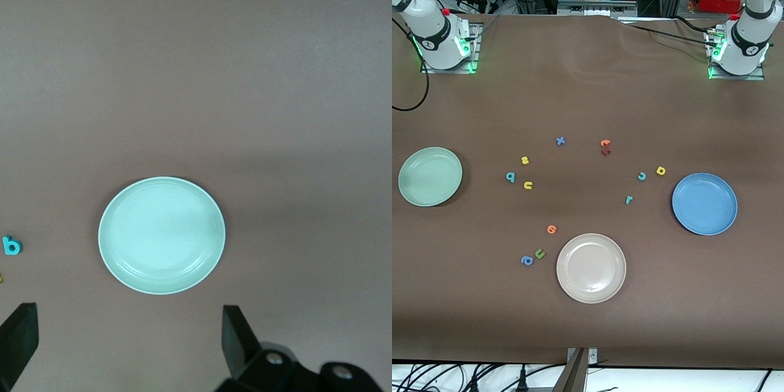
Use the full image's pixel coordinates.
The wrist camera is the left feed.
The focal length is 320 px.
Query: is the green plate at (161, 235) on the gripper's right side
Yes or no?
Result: yes
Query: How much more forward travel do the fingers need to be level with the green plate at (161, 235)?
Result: Estimated 35 centimetres.
